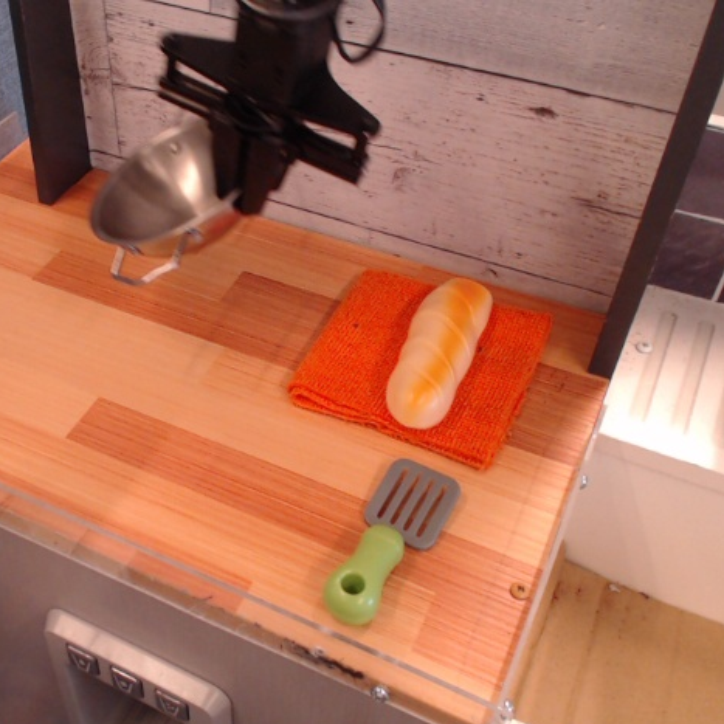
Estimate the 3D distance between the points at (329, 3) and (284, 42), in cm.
2.2
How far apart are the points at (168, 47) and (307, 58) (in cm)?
6.2
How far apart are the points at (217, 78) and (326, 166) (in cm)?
6.0
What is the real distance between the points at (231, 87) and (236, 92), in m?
0.003
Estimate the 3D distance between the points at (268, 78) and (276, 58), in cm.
1.1
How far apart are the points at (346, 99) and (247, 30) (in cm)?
5.4
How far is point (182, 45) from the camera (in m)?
0.41
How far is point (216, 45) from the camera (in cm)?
40.8
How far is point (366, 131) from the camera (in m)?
0.39
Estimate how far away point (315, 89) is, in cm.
40.0
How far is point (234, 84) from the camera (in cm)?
39.3
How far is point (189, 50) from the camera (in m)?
0.40
